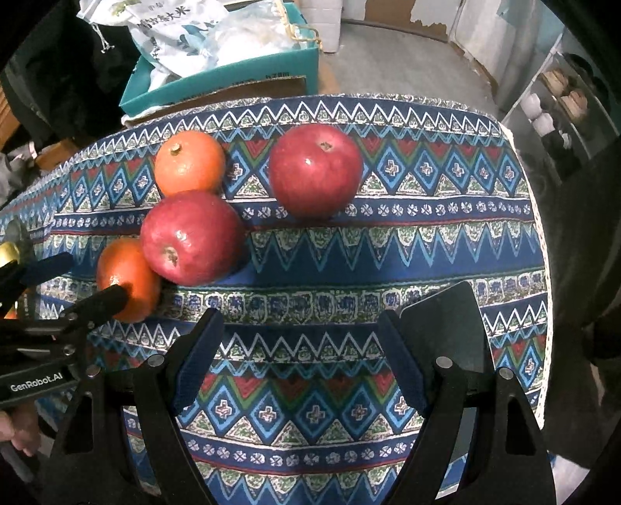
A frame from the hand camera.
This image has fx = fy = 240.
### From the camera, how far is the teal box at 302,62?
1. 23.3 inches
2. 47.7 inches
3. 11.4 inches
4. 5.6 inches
3.

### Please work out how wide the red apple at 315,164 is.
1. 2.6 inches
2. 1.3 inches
1.

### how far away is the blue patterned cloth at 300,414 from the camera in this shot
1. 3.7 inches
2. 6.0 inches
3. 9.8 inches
2.

